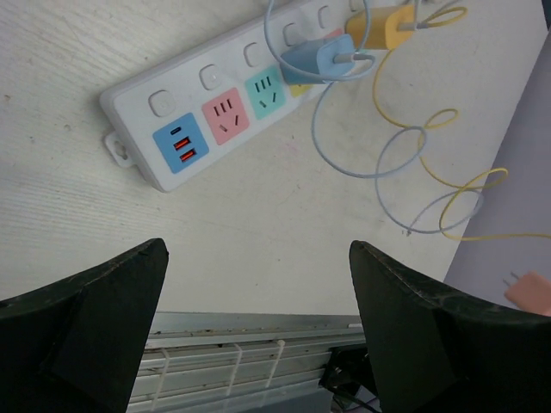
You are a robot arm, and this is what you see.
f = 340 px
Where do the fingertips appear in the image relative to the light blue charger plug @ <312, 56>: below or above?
below
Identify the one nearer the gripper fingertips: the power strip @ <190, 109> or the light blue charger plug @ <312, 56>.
the power strip
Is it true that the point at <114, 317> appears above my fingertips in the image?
no
